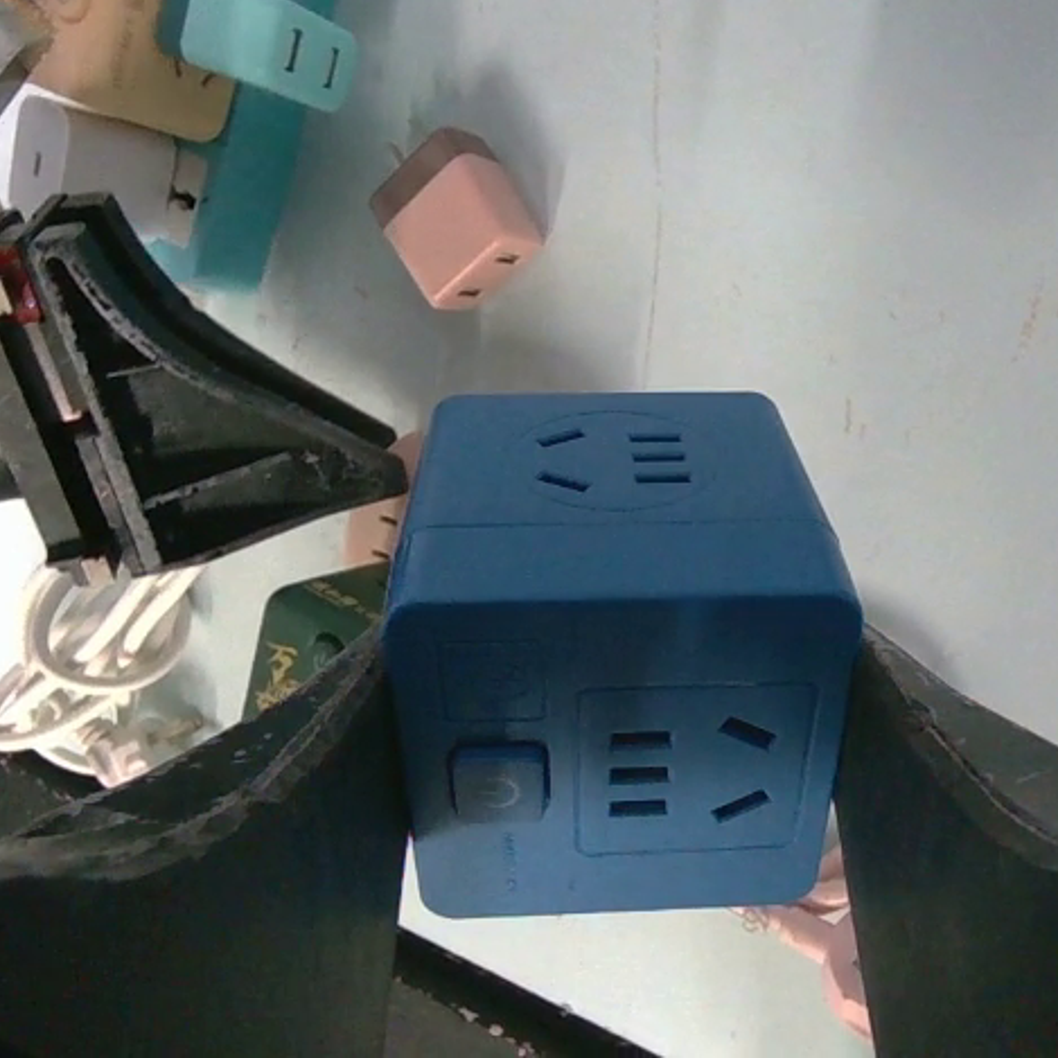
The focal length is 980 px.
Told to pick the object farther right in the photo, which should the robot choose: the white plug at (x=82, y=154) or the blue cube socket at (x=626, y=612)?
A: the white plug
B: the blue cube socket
B
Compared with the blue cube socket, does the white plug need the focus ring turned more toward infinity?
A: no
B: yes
B
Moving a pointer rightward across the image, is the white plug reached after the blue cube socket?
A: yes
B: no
B
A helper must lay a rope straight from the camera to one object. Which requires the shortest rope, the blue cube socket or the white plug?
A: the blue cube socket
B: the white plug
A
